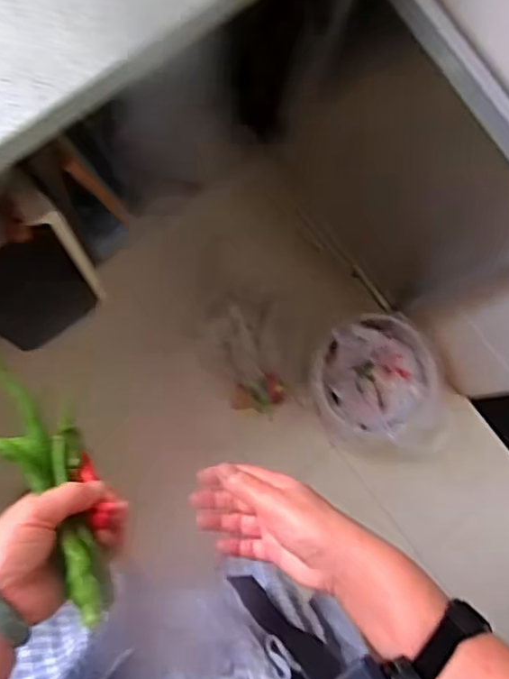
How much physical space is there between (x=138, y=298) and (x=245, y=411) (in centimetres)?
32.3

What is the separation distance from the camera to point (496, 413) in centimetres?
155.6

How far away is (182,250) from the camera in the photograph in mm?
1285

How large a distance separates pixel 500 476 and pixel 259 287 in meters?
0.655

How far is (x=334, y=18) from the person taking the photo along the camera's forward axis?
869 millimetres

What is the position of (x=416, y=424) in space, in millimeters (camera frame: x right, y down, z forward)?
(303, 161, 1187)

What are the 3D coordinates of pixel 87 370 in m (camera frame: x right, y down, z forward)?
(-0.329, 0.062, 1.229)

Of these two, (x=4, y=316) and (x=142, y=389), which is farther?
(x=142, y=389)

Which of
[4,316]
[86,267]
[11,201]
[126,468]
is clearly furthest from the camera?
[126,468]

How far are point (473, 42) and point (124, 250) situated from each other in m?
0.725

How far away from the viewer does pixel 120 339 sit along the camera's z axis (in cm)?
125.7

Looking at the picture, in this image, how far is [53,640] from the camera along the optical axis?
618 mm

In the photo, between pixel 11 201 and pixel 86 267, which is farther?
pixel 86 267

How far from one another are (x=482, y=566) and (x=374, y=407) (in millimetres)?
452

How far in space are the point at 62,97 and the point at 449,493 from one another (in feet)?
3.562

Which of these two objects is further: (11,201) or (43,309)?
(43,309)

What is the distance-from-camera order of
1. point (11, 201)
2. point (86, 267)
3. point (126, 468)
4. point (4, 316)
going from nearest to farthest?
point (11, 201) → point (86, 267) → point (4, 316) → point (126, 468)

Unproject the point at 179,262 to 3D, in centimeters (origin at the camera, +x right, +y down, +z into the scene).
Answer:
(-15.4, -15.4, 128.6)

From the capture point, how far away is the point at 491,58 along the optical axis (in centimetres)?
72.4

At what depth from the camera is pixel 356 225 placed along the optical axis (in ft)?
4.271

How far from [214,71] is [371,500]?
3.006 feet

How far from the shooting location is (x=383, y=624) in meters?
0.414

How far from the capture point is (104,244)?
47.29 inches
